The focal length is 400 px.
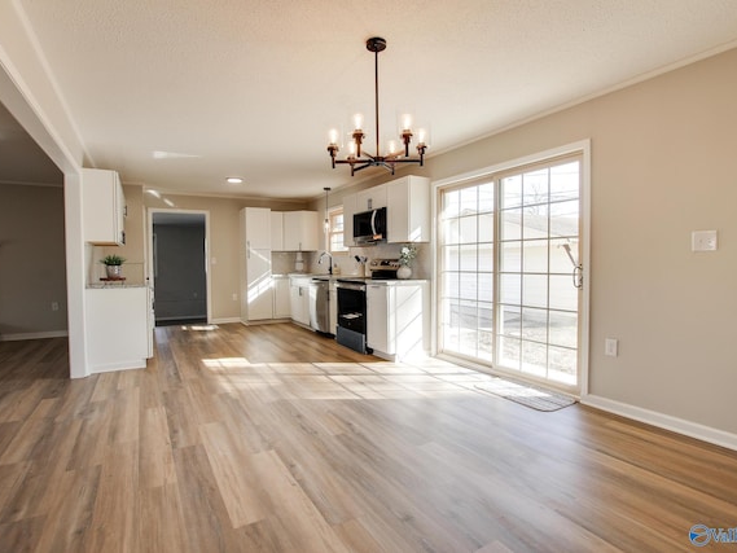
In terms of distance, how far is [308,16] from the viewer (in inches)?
80.0

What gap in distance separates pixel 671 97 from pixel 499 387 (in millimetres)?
2432

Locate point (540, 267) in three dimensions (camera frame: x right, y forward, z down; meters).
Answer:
(1.50, 3.59, -0.08)

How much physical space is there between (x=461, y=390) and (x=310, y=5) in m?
2.97

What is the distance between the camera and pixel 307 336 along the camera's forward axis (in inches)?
236

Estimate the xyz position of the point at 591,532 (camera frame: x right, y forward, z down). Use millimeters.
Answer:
(908, 1683, 1049)

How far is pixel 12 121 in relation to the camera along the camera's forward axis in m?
3.41

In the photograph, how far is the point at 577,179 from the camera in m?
3.28

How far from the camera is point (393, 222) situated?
4.85m

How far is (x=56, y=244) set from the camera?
6070 mm

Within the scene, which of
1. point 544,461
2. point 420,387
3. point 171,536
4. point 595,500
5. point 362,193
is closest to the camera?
point 171,536

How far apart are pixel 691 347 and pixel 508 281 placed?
1.49 meters

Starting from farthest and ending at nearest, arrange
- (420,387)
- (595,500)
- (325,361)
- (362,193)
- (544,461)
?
1. (362,193)
2. (325,361)
3. (420,387)
4. (544,461)
5. (595,500)

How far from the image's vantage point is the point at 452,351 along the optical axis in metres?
4.56

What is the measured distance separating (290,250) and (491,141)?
4.38 m

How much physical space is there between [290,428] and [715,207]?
298cm

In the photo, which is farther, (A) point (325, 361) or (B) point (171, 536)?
(A) point (325, 361)

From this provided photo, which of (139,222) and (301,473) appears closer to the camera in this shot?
(301,473)

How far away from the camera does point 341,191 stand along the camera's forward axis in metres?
6.68

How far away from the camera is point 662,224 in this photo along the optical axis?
2740mm

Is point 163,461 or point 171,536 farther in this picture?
point 163,461

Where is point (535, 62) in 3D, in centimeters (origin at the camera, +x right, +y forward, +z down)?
(105, 258, -134)

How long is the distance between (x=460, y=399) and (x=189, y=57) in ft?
10.1
